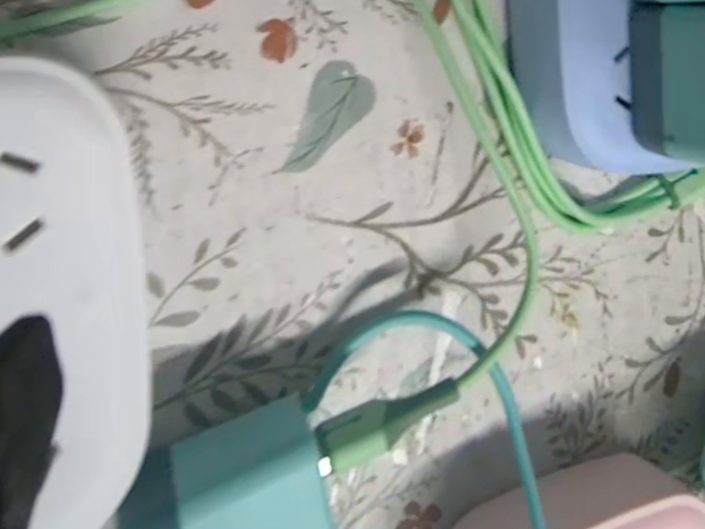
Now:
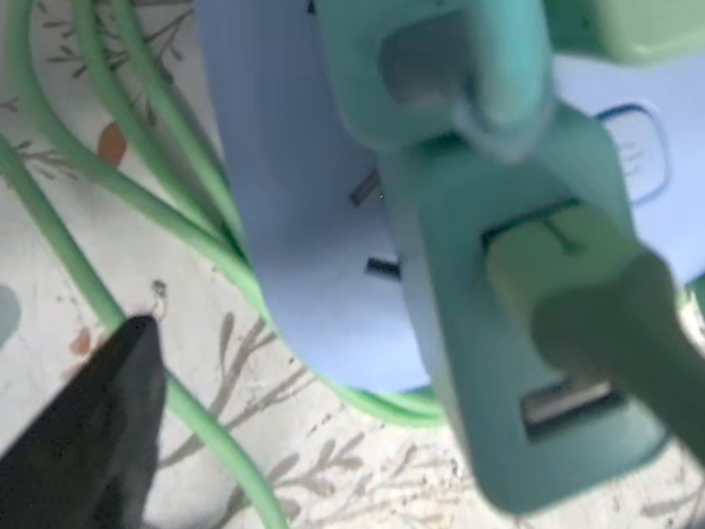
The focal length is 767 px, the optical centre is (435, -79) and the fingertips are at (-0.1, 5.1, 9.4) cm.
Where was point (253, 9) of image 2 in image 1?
out of view
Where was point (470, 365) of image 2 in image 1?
out of view
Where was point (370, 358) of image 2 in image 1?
[606, 152]
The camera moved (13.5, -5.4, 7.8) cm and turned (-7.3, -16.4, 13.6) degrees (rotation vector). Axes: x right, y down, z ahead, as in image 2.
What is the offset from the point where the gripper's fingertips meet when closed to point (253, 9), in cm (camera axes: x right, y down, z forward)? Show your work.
Match in image 1: out of view, so can't triangulate
Estimated depth ≈ 12.8 cm
Right of the camera = (x − centre x) × depth / focal length = (253 − 435) × 12.8 / 767 = -3.0 cm
Down from the camera = (y − centre y) × depth / focal length = (9 − (-79)) × 12.8 / 767 = 1.5 cm
From the fingertips = (right, down, depth) − fingertips = (-3.0, 1.5, 12.8) − (-0.1, 5.1, 9.4) = (-2.9, -3.6, 3.4) cm
Between the fingers? no
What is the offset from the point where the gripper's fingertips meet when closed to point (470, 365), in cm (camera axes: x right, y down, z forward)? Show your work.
Match in image 1: out of view, so can't triangulate
Estimated depth ≈ 8.7 cm
Right of the camera ≈ 0.4 cm
Down from the camera ≈ 4.7 cm
From the fingertips = (right, down, depth) − fingertips = (0.4, 4.7, 8.7) − (-0.1, 5.1, 9.4) = (0.5, -0.4, -0.7) cm
Between the fingers? yes
